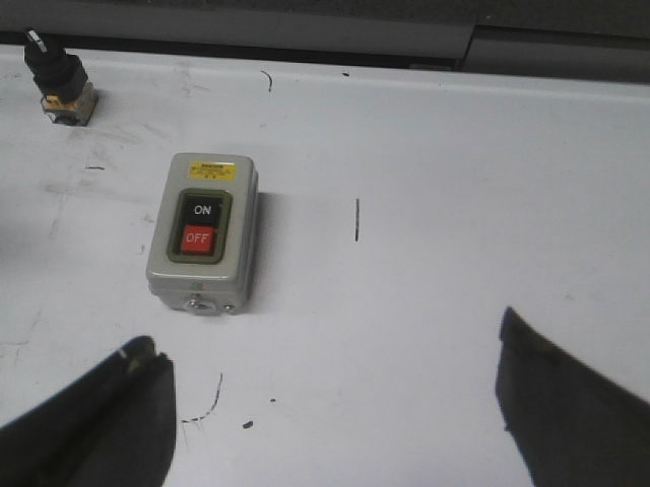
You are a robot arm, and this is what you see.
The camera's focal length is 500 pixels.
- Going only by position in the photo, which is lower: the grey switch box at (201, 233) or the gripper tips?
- The gripper tips.
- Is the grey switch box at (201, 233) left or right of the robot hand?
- Left.
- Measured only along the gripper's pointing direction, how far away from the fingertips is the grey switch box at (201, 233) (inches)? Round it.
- About 7 in.
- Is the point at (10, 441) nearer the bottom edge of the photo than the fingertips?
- Yes.
